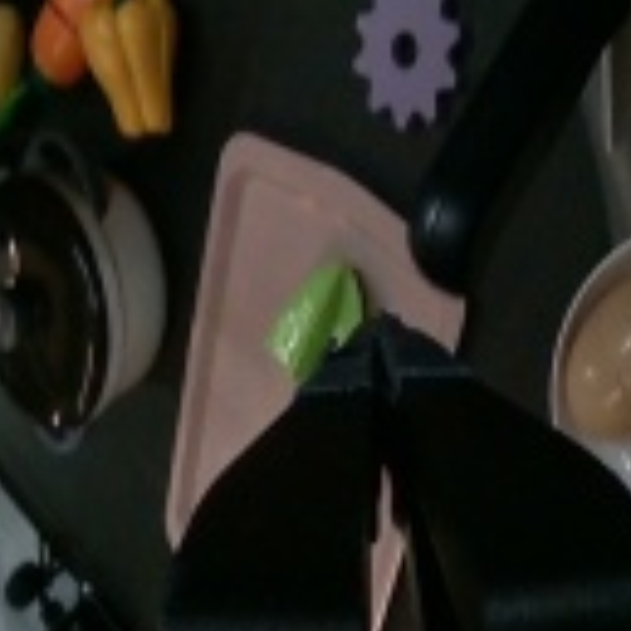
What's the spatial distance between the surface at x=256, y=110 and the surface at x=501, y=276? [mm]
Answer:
144 millimetres
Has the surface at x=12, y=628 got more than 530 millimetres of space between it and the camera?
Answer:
yes
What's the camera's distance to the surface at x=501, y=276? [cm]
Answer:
34.2 centimetres
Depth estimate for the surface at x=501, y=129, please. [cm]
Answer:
11.8 centimetres
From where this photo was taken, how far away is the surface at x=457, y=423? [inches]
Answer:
4.0 inches
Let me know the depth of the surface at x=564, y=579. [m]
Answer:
0.074 metres
